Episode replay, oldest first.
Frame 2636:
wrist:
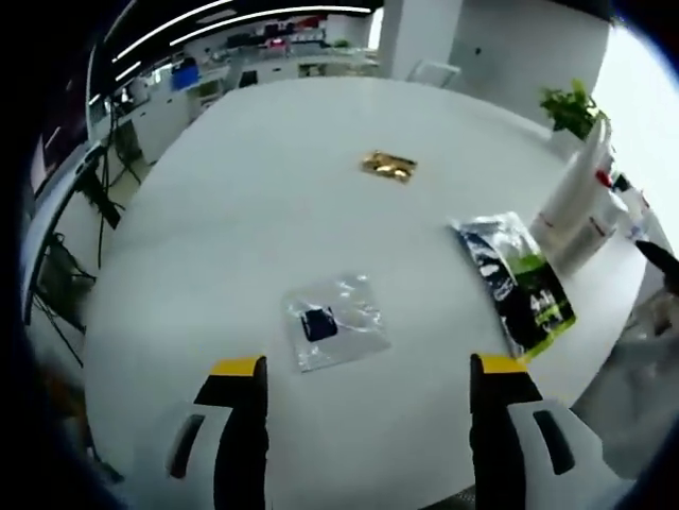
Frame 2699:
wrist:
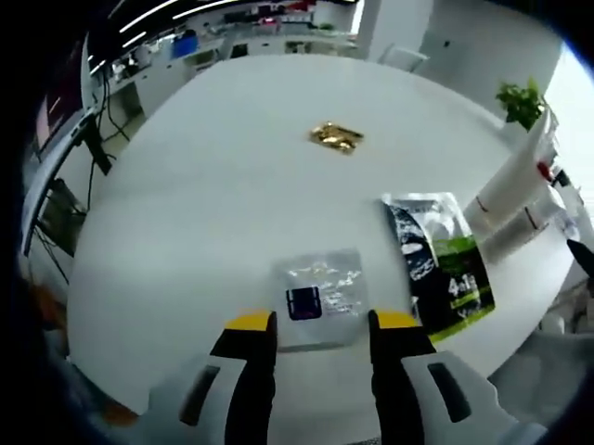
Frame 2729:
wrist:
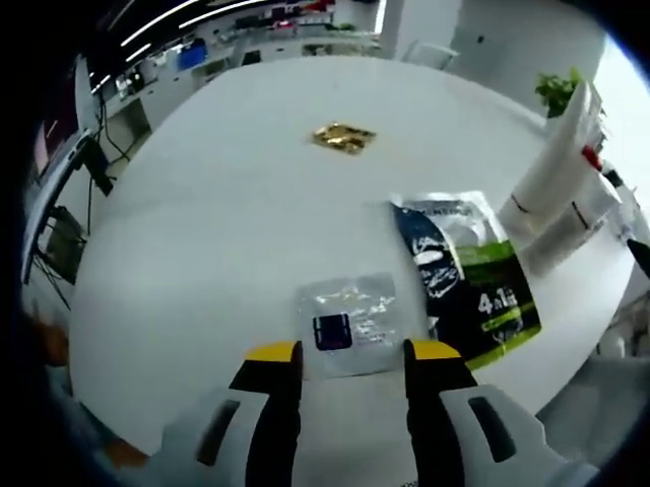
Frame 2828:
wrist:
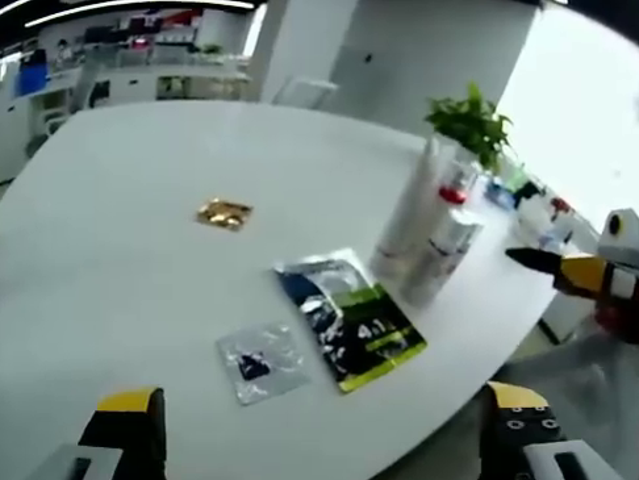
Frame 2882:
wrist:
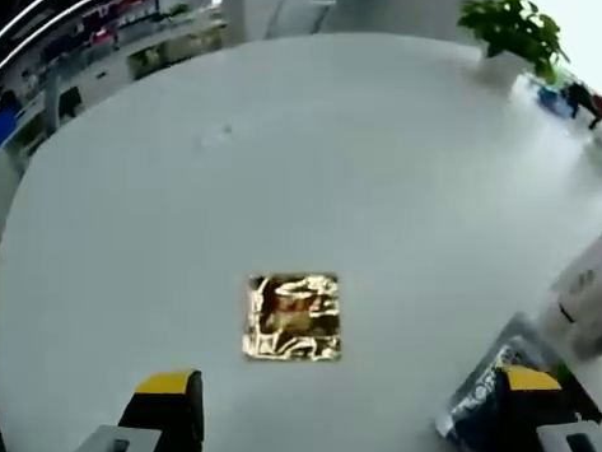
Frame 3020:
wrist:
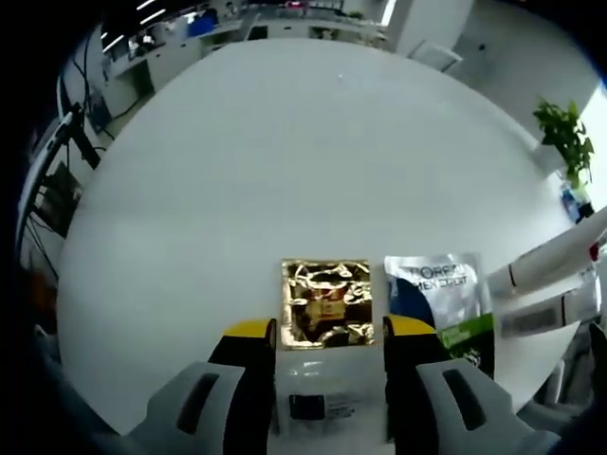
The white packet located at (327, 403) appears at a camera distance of 0.101 meters.
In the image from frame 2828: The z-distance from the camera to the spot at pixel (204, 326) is 0.221 meters.
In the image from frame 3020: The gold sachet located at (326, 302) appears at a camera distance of 0.133 meters.
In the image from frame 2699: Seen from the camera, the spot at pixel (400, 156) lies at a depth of 0.251 meters.
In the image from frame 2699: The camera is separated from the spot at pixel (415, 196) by 0.211 meters.
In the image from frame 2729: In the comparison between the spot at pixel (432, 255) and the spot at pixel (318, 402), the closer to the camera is the spot at pixel (318, 402).
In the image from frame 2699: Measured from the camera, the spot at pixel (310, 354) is 0.122 meters away.
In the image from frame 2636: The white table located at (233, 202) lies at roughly 0.214 meters from the camera.
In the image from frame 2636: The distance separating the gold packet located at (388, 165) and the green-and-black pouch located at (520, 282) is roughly 0.211 meters.
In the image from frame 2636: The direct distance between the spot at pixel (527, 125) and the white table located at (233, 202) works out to 1.366 meters.
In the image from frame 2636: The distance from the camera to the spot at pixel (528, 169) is 0.372 meters.
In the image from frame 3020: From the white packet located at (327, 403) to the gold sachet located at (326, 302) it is 0.076 meters.
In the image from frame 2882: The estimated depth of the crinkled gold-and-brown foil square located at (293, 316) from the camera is 0.174 meters.
